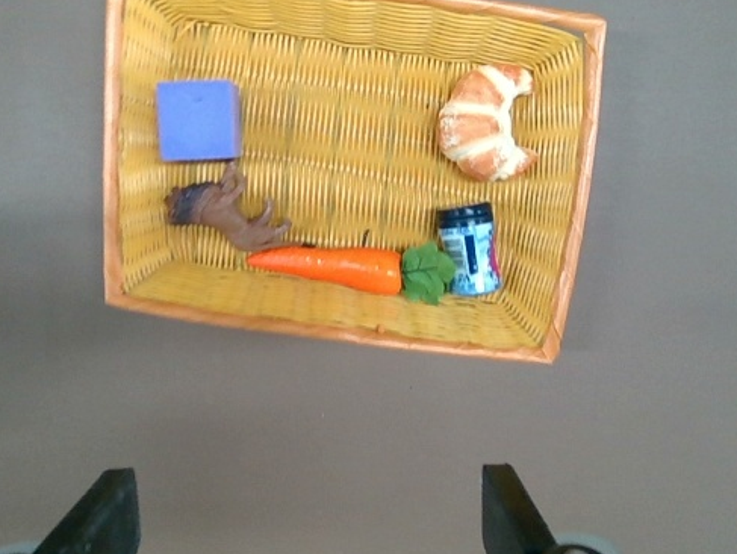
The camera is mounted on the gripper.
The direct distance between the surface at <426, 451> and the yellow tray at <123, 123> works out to 41.1 centimeters.
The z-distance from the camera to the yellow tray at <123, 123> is 46.5 centimeters.
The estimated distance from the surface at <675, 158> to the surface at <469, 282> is 22.6 centimeters.
